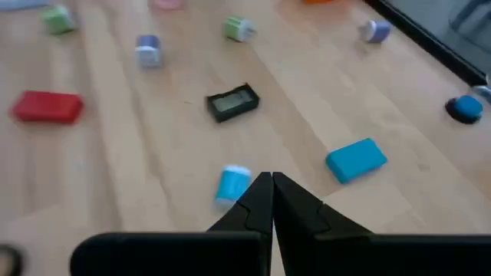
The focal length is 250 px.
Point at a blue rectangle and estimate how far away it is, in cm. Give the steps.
Pixel: (355, 160)
Endpoints: (348, 145), (363, 175)
Apparent span = sqrt((363 - 348)^2 + (175 - 145)^2) = 34 px
True span ≈ 3.7 cm
Distance = focal length * true span / apparent span = 250 * 3.7 / 34 = 27.2 cm
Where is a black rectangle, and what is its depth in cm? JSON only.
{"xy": [232, 103], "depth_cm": 31.1}
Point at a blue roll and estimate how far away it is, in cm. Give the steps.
Pixel: (232, 183)
Endpoints: (228, 207), (239, 165)
Apparent span = sqrt((239 - 228)^2 + (207 - 165)^2) = 43 px
True span ≈ 4.0 cm
Distance = focal length * true span / apparent span = 250 * 4.0 / 43 = 23.3 cm
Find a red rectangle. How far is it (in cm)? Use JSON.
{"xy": [47, 106], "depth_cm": 27.7}
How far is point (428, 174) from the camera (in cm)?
29.8
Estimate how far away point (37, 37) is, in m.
0.35
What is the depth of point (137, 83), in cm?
32.8
